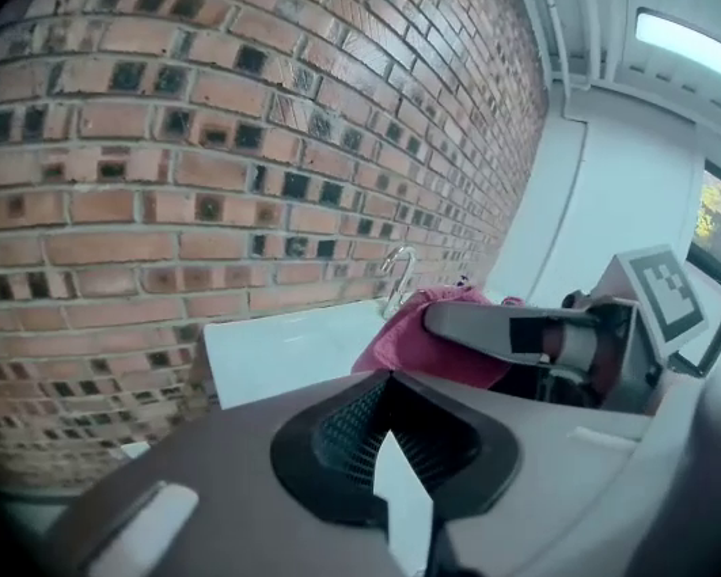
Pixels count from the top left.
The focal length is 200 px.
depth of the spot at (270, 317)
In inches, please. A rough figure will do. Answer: about 18 in
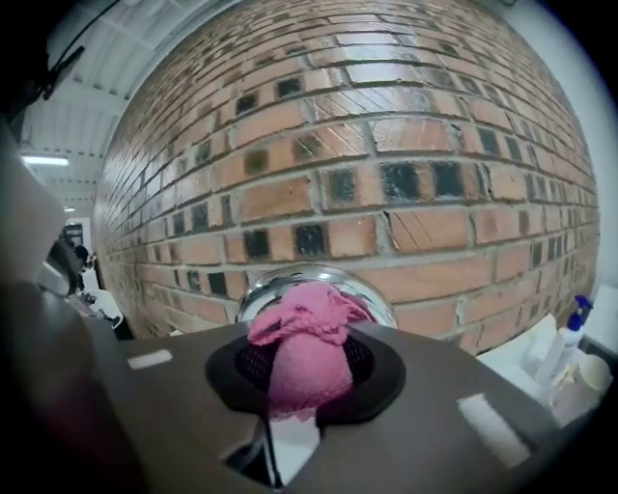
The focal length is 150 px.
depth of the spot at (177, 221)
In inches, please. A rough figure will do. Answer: about 9 in
